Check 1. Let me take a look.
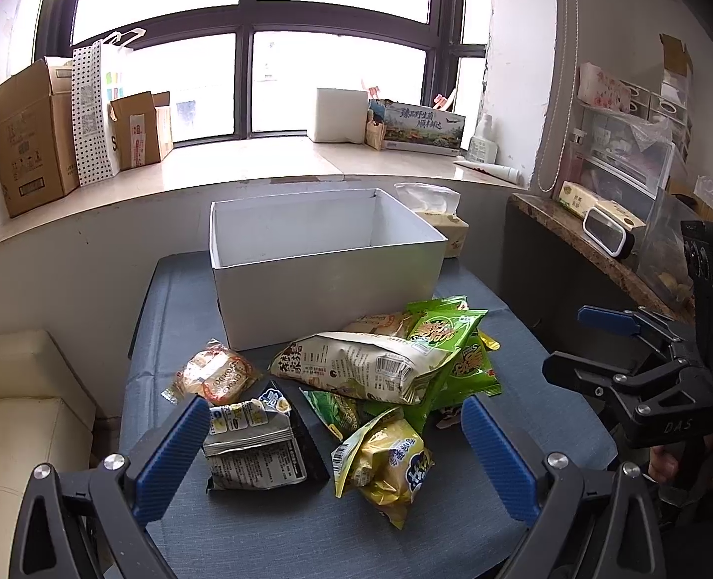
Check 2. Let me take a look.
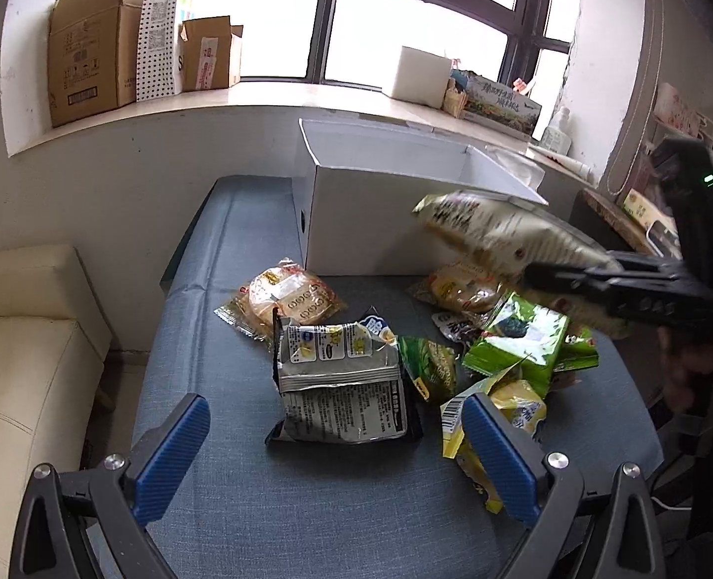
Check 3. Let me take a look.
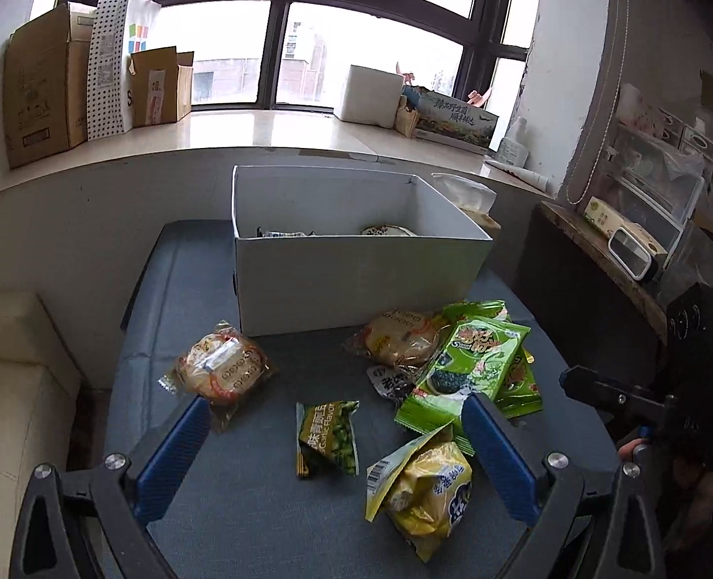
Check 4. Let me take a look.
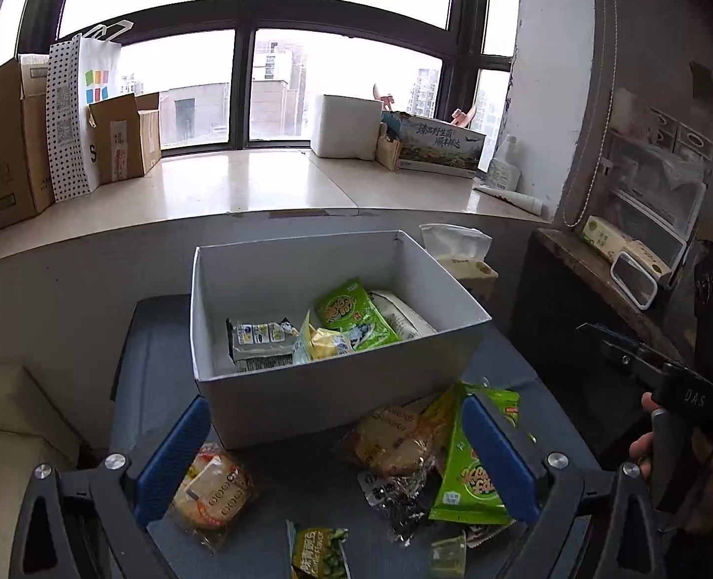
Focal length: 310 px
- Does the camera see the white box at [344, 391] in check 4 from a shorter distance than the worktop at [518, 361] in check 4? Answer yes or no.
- Yes.
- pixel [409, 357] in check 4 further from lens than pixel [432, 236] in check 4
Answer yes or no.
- No.
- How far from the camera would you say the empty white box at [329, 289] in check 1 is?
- 35.0 centimetres, roughly.
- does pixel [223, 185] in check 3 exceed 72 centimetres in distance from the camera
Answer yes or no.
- No.
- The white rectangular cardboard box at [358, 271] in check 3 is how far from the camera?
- Estimated at 30.0 centimetres.
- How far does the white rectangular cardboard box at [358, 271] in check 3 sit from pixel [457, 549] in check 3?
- Estimated: 27.6 centimetres.
